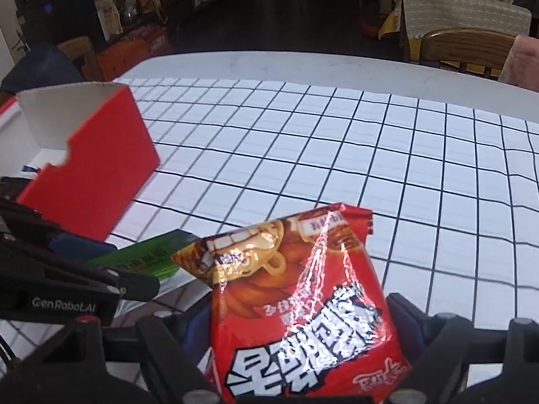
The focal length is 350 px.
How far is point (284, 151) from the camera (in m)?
0.389
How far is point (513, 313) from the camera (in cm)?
24.3
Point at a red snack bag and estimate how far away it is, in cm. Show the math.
Location: (299, 300)
Edge pixels: (210, 339), (385, 296)
Size in pixels = √((385 − 210)² + (339 − 296)²) = 180 px
Physical size ≈ 6.6 cm
Depth = focal length × physical size ÷ size in pixels = 350 × 6.6 ÷ 180 = 12.8 cm
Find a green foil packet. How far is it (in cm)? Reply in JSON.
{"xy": [148, 255], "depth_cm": 23.2}
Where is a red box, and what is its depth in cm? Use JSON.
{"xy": [92, 167], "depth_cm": 28.7}
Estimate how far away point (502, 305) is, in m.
0.249
